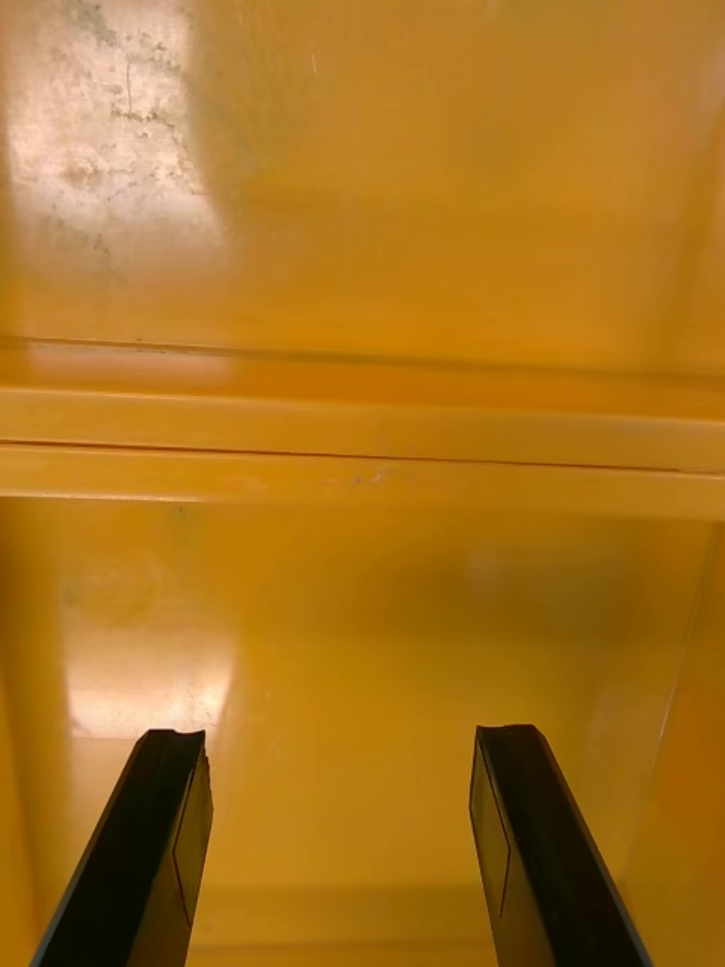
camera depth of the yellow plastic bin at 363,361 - 219 millimeters
